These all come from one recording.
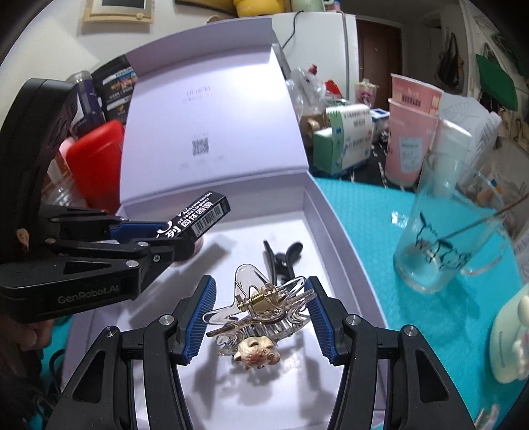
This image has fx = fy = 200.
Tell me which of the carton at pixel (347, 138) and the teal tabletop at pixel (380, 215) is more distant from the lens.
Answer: the carton
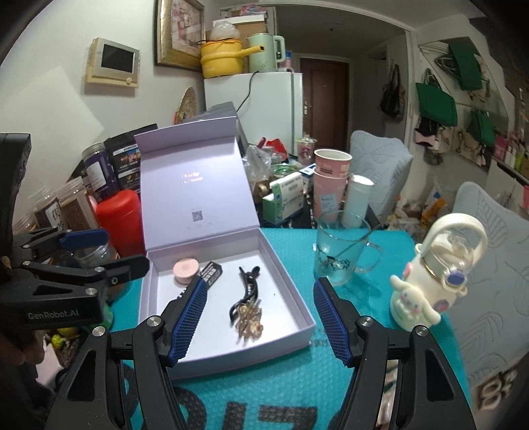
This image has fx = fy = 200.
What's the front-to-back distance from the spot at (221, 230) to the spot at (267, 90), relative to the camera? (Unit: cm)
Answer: 48.4 cm
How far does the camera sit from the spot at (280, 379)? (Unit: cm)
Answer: 20.4 cm
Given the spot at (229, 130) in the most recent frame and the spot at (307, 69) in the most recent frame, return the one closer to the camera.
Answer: the spot at (229, 130) in the most recent frame
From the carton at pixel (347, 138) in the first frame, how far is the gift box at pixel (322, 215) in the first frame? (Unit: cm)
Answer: 16.5 cm
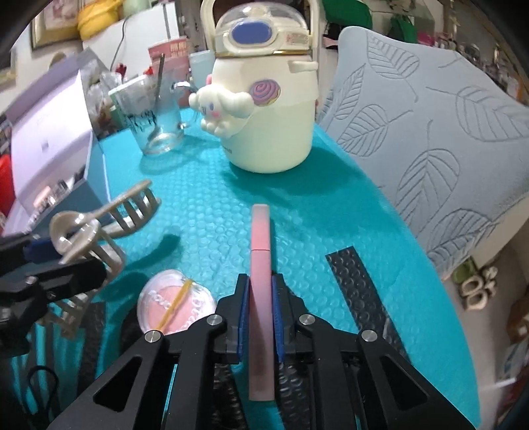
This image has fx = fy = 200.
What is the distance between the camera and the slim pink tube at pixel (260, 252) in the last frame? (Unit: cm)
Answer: 12.9 cm
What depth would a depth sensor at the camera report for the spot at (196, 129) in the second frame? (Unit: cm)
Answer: 38.2 cm
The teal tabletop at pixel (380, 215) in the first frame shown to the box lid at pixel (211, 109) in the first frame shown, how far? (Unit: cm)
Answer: 24.0 cm
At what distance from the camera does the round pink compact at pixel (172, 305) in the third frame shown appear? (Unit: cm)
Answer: 11.0 cm
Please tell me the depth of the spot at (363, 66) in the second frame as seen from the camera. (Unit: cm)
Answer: 219.7 cm
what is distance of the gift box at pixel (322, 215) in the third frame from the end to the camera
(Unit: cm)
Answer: 17.8 cm
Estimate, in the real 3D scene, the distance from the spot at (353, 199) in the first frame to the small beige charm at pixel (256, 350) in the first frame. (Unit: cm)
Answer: 22.0 cm
